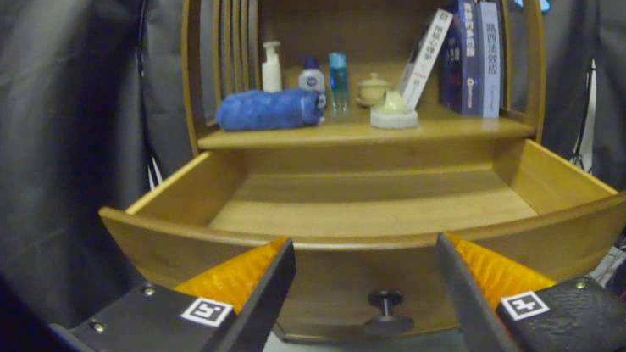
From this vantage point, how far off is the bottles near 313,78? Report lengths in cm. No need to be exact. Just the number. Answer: 59
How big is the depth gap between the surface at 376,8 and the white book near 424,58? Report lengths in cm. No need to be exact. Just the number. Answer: 10
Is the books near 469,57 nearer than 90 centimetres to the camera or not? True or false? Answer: true
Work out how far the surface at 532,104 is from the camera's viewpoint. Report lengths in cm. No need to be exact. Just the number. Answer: 32
